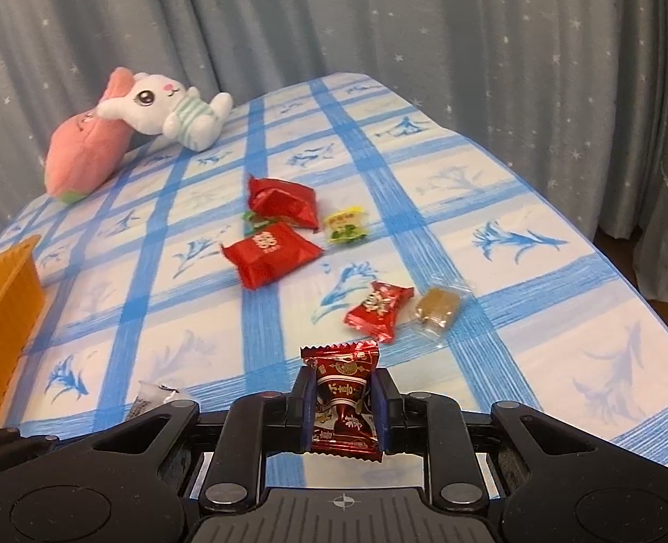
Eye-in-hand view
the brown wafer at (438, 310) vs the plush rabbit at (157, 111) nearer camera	the brown wafer
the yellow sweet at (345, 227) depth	11.7 in
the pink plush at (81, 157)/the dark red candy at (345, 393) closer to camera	the dark red candy
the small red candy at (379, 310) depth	8.7 in
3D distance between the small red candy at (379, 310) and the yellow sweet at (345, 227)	3.7 in
